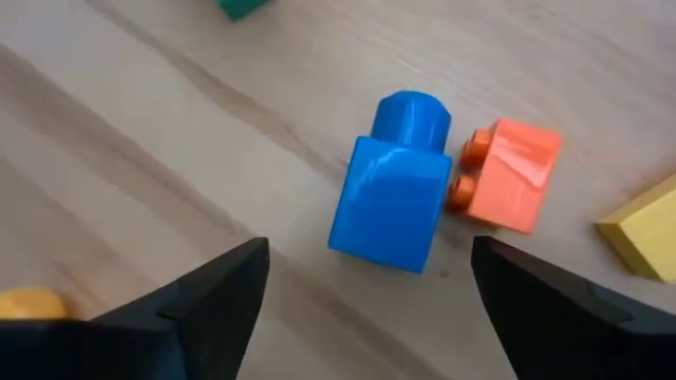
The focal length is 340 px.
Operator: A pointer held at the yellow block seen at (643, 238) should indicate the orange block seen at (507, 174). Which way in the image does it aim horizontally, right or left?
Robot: left
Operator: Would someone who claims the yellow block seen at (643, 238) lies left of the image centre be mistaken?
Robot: yes
